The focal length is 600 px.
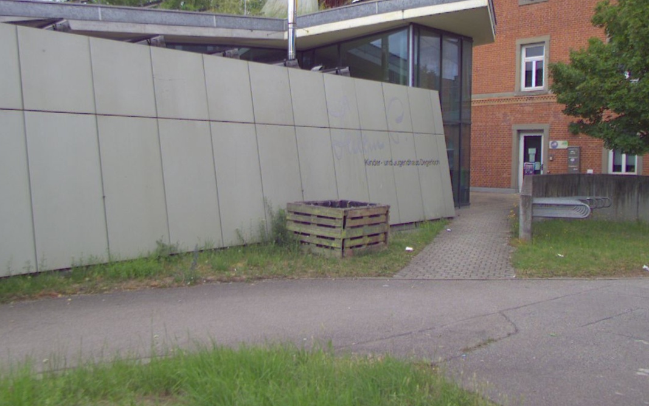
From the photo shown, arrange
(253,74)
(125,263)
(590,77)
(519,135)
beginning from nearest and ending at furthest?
(125,263) → (253,74) → (590,77) → (519,135)

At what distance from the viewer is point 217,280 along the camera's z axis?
26.1 ft

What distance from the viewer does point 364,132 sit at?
42.0ft

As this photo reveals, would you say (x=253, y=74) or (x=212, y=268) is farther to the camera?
(x=253, y=74)

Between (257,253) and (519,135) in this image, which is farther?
(519,135)

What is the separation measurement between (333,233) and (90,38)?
467 centimetres

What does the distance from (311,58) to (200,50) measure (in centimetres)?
826

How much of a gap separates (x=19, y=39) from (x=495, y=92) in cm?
2106

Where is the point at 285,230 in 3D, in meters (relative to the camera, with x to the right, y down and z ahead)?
(-0.69, 0.45, 10.34)

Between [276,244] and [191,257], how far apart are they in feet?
5.69

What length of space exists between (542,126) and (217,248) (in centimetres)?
1880

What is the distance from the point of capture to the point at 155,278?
7.73m

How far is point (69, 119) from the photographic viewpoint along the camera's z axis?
7.90m

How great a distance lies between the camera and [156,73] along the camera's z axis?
9047 mm

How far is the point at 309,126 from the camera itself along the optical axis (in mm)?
11480

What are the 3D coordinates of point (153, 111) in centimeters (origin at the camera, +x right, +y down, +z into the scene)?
(-258, -133, 891)

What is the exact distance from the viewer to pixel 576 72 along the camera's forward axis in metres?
15.0

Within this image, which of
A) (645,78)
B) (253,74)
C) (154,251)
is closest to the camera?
(154,251)

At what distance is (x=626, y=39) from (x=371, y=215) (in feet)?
27.5

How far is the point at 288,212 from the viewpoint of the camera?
34.5 feet

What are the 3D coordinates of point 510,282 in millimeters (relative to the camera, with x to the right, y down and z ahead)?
(2595, 1065, 8691)

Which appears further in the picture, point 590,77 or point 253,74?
point 590,77

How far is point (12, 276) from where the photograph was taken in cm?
698
